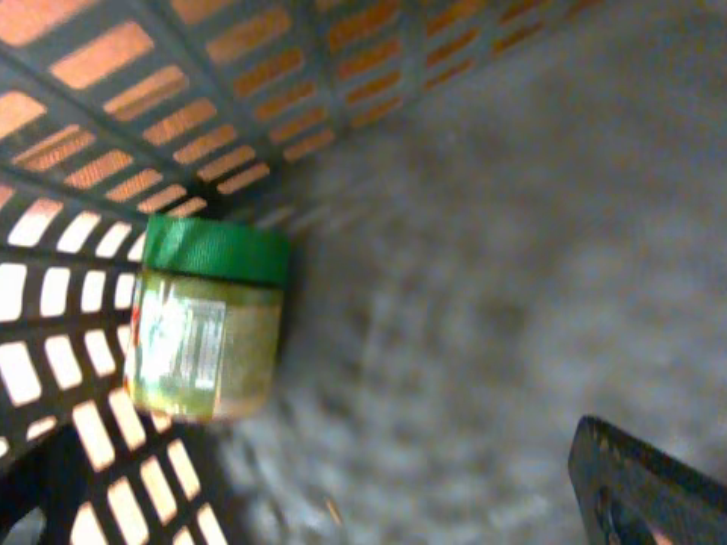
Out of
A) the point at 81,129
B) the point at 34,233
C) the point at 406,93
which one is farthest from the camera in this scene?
the point at 406,93

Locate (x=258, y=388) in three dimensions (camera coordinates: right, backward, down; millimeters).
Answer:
(-46, -213, 51)

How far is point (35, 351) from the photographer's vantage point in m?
0.182

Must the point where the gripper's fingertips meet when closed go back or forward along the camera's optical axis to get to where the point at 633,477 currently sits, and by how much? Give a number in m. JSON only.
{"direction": "back", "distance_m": 0.017}

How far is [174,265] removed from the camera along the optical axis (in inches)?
7.75

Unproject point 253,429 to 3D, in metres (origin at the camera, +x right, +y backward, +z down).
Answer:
(-0.059, -0.259, 0.084)

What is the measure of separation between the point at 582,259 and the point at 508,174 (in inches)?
2.17

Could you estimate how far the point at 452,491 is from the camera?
247 mm

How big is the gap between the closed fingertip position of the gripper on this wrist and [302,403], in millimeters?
168

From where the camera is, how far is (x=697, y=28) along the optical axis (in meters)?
0.246

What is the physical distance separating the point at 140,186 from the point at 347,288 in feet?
0.367

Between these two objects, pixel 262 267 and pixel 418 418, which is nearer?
pixel 262 267

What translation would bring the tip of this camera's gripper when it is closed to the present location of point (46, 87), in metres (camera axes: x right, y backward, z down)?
(-0.078, -0.031, -0.084)

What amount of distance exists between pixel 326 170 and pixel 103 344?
0.453ft

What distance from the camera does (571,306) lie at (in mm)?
246

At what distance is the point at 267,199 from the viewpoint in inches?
10.11

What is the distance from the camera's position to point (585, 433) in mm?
93

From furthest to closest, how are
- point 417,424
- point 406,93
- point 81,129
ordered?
point 417,424 → point 406,93 → point 81,129

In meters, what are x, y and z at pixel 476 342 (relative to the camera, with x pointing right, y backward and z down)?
(0.056, -0.249, 0.035)

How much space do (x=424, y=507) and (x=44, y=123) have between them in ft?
0.762

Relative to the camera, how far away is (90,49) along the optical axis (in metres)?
0.121

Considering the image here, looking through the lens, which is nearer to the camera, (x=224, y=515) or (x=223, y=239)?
(x=223, y=239)

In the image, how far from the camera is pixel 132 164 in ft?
0.590

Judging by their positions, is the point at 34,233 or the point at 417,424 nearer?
the point at 34,233

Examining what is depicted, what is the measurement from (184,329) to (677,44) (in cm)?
26.7

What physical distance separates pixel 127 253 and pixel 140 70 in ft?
0.393

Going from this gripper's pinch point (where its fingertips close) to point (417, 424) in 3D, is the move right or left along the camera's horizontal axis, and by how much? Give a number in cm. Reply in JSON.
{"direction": "right", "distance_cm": 3.4}
